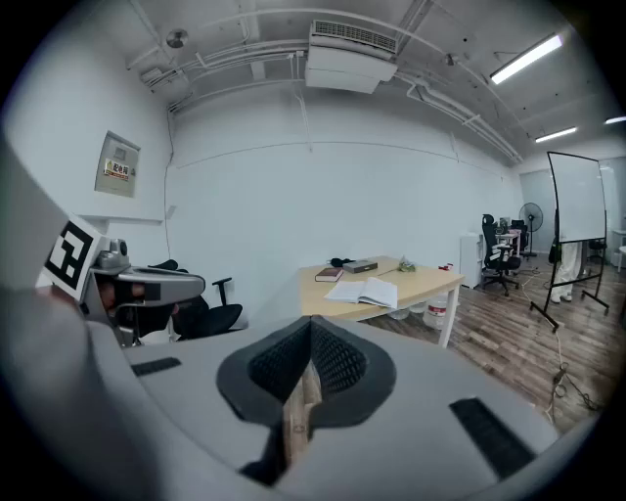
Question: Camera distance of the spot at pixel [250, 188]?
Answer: Estimated at 4.8 feet.

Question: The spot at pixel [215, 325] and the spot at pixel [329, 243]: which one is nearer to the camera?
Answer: The spot at pixel [215, 325] sits closer.

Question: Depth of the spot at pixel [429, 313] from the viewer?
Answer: 4.1 feet, roughly.

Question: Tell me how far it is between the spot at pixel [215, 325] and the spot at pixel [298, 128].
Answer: They're about 7.2 feet apart.

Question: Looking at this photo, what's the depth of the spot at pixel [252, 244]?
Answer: It's 4.9 feet away.

